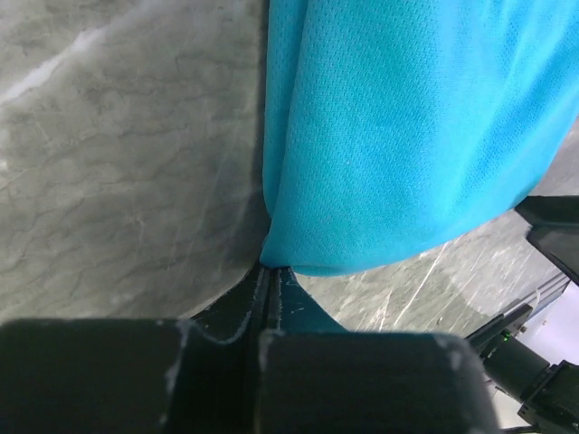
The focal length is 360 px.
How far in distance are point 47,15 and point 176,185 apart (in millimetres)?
53

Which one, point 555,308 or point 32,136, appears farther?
point 555,308

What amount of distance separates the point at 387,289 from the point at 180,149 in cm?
17.3

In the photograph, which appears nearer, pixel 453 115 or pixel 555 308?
pixel 453 115

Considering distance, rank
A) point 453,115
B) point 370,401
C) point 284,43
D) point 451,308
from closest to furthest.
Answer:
1. point 370,401
2. point 284,43
3. point 453,115
4. point 451,308

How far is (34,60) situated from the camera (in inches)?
3.10

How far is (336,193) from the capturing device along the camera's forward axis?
127mm

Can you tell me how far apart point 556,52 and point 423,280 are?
0.158 meters

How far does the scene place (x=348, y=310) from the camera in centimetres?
21.7

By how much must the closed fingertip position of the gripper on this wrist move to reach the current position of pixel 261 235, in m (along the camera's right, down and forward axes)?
(-0.005, -0.011, -0.004)

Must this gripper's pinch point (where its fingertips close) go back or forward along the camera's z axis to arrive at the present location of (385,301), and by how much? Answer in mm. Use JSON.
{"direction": "forward", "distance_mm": 91}

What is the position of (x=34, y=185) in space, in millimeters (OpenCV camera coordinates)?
(-65, -9, 90)

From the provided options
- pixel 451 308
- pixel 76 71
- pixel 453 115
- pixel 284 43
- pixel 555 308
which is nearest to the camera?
pixel 76 71

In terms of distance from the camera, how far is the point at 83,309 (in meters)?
0.115

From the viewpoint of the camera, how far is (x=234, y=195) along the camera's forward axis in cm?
12.8

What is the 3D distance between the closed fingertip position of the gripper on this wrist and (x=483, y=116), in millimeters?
112

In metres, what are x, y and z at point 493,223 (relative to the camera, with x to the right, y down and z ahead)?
(0.167, 0.004, 0.286)

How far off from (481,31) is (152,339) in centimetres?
15.3

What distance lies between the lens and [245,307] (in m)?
0.088

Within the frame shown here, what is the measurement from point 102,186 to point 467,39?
0.132 metres

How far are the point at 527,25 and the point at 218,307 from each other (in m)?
0.169

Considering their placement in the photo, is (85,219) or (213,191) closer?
(85,219)

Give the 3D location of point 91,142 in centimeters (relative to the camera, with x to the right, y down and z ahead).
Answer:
(-5.2, -2.0, 9.3)

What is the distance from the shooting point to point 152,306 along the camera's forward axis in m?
0.131

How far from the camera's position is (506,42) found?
14.4cm

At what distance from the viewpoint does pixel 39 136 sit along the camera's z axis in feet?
0.282

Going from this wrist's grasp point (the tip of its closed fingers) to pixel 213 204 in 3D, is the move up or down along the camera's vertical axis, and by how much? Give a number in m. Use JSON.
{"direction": "up", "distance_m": 0.023}
